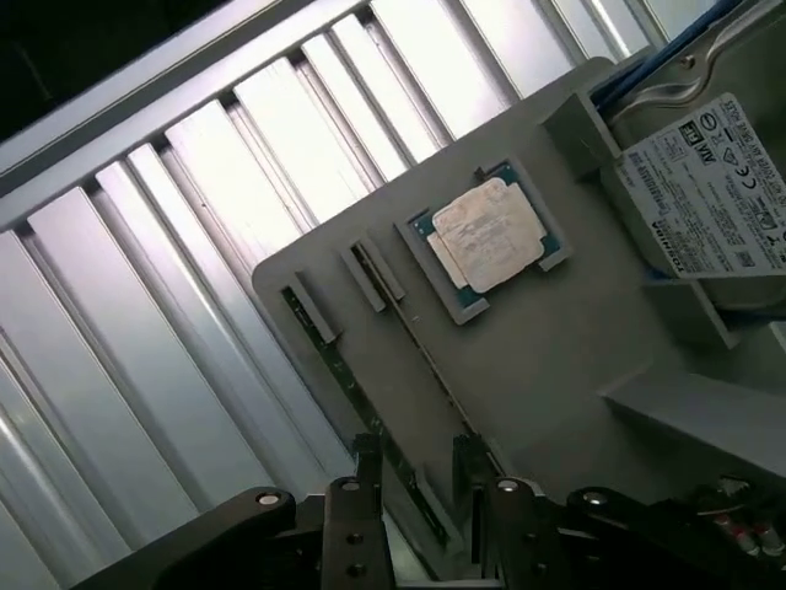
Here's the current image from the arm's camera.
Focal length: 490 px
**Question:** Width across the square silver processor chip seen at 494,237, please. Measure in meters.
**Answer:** around 0.05 m

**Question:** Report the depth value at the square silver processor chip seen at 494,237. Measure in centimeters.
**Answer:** around 22 cm

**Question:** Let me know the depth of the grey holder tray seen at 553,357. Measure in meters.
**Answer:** around 0.24 m

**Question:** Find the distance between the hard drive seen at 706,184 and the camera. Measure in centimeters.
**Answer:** around 17 cm

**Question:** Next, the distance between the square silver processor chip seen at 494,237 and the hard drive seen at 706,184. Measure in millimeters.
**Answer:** around 84 mm

